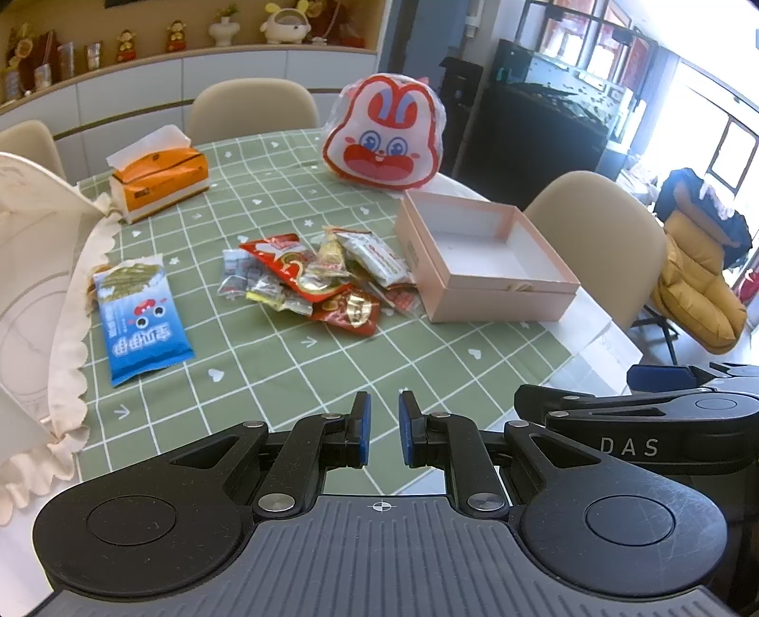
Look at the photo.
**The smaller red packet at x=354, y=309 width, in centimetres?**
5.8 centimetres

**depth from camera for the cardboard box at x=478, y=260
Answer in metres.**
0.517 metres

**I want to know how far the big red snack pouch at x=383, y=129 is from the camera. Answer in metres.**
0.542 metres

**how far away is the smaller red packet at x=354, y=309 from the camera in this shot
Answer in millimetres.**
376 millimetres

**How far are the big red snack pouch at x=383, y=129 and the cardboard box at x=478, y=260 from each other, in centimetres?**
27.1 centimetres

